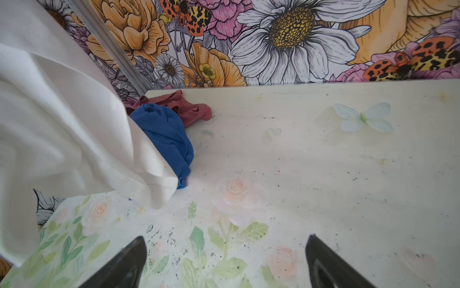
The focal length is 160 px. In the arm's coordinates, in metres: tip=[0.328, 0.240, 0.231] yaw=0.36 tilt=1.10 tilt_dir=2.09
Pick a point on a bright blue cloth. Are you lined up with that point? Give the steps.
Bright blue cloth: pixel (164, 134)
Spot straight below the gripper: (264, 262)
Error right in the image ~ -0.223 m
Error up in the image ~ 0.275 m
Image right, in the arm's axes = (cos(yaw), sin(yaw)) = (cos(0.36), sin(0.36)) = (0.936, 0.352)
Image up, in the arm's axes = (-sin(yaw), cos(yaw)) = (-0.352, 0.936)
Move = error right * image right + error up * image up = -0.223 * (0.936, 0.352) + 0.275 * (-0.352, 0.936) = (-0.306, 0.179) m
Target = tip + move = (0.328, 0.240) + (-0.306, 0.179) = (0.022, 0.419) m
Distance to move = sqrt((-0.306)**2 + 0.179**2) = 0.355 m
Lined up (within 0.02 m)? 0.355 >= 0.02, so no
